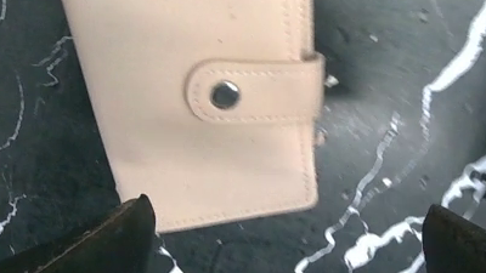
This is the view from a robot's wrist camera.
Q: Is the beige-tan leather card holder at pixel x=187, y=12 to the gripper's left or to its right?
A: left
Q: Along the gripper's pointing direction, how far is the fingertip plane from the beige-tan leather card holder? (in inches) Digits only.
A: 1.7
